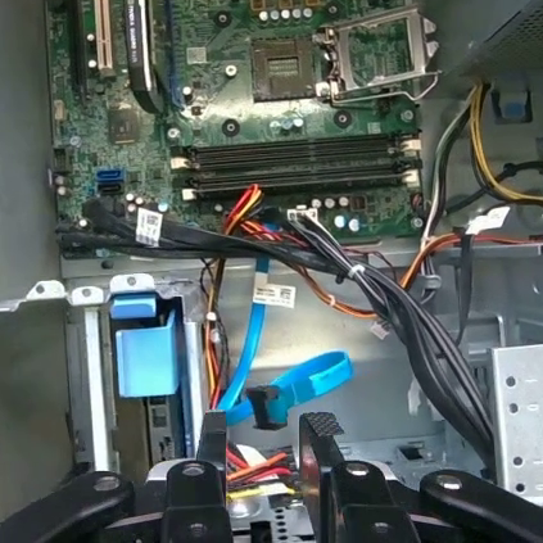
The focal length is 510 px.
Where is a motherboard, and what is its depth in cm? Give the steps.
Position in the image: (262, 55)
Endpoints: (50, 84), (421, 84)
Size in the image = 421 - 50 = 371 px
Real size: about 24.4 cm
Distance from the camera = focal length * real size / size in the image = 510 * 24.4 / 371 = 33.5 cm
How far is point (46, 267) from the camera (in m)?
0.32
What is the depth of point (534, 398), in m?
0.19
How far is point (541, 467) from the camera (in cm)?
19.1
